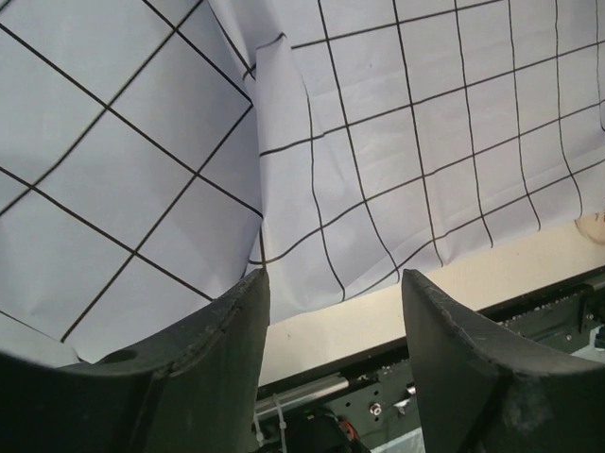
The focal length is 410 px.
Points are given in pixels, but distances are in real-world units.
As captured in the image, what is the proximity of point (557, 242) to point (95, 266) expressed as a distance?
0.61m

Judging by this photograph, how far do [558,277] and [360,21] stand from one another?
0.51 meters

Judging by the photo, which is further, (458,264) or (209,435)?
(458,264)

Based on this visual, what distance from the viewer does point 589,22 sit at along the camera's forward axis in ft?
1.68

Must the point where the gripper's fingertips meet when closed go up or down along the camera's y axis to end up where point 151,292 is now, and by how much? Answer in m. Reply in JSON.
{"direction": "down", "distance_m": 0.037}

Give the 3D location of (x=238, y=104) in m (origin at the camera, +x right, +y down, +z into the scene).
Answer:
(-0.056, -0.109, 0.367)

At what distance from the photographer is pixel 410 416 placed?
21.25 inches

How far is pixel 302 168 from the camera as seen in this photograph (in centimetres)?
35.2

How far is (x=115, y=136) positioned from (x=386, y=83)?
26.1 centimetres

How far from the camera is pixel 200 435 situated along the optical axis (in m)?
0.07

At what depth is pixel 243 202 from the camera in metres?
0.39

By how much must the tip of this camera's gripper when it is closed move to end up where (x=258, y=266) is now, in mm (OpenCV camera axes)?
(-47, 14, 183)

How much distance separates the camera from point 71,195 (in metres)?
0.33

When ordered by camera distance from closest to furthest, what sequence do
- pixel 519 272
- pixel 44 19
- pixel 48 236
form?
pixel 44 19 → pixel 48 236 → pixel 519 272

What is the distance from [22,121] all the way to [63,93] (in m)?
0.03

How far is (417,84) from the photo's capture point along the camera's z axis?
433mm

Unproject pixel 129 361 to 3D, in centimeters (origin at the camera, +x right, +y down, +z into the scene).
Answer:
(-2.9, 2.3, 7.0)

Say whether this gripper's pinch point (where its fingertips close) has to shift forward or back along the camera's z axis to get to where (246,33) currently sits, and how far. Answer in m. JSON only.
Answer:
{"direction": "forward", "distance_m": 0.173}

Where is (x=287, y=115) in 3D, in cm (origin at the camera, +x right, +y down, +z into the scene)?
(-1.1, -9.0, 33.0)

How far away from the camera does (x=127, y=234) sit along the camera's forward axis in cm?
34.9

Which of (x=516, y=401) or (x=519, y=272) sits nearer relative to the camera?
(x=516, y=401)

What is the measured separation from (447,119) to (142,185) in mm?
333

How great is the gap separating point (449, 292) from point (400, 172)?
188mm

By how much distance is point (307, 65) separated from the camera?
38.2cm

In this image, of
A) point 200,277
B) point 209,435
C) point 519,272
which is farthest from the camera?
point 519,272

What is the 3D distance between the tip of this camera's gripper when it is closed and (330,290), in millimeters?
240

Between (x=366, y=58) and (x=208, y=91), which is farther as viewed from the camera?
(x=366, y=58)
